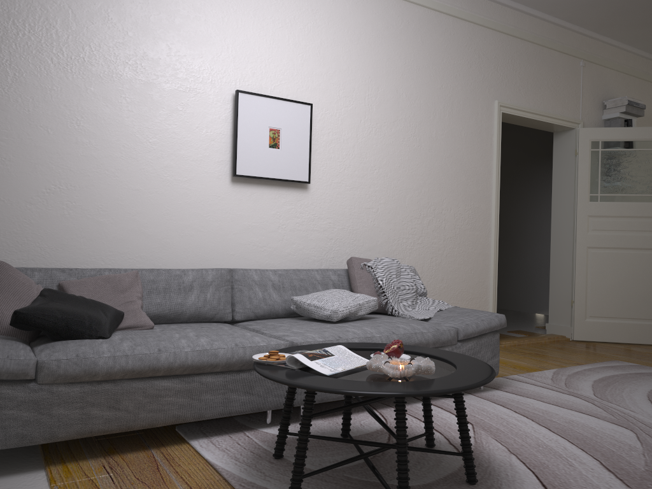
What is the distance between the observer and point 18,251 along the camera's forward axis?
3.12 m

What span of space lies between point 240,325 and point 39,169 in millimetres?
1436

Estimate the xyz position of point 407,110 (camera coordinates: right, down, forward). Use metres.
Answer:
(0.48, -1.10, 4.60)

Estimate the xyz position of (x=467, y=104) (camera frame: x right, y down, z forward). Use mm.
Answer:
(1042, -1235, 4963)

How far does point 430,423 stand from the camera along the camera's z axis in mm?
2487

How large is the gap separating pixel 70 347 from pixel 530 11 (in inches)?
193

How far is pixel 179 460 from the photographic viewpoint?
2319mm

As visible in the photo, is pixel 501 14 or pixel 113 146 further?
pixel 501 14

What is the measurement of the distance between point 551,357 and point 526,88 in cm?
252

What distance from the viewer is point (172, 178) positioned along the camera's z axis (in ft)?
11.7

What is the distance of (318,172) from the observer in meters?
4.15

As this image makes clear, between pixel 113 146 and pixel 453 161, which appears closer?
pixel 113 146

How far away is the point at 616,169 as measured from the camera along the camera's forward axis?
567cm

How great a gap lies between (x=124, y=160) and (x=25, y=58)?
0.74 m

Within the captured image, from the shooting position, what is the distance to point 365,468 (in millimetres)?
2256

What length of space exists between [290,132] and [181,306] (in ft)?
4.79

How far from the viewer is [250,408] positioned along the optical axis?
2.64 m

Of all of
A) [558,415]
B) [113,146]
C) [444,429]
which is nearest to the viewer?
[444,429]

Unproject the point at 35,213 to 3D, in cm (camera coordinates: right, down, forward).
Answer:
(-176, -18, 316)

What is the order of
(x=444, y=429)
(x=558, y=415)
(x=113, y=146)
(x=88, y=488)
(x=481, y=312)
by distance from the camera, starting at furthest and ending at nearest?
(x=481, y=312) → (x=113, y=146) → (x=558, y=415) → (x=444, y=429) → (x=88, y=488)

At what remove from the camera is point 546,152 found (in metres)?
8.28

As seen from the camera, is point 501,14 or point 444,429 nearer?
point 444,429

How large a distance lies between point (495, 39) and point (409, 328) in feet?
10.5
